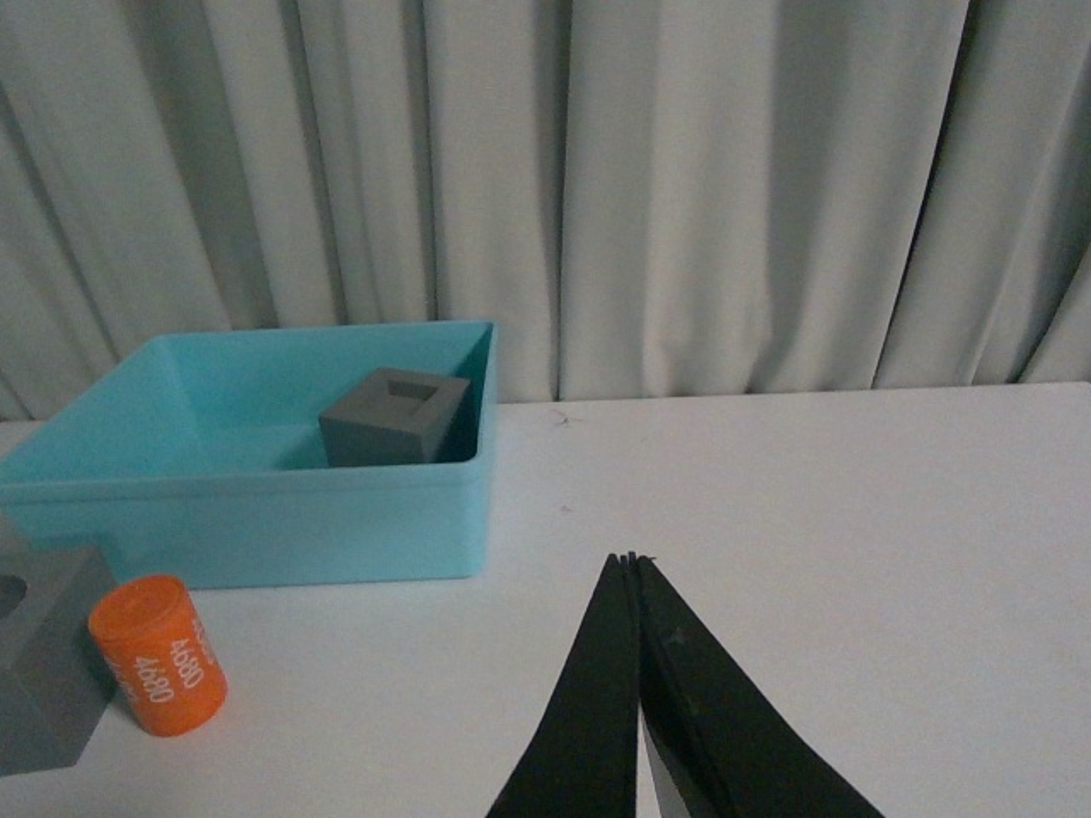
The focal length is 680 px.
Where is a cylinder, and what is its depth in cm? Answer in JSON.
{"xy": [155, 658], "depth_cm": 34.9}
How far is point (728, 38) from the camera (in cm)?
52.5
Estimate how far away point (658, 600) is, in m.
0.086
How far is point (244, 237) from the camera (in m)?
0.611
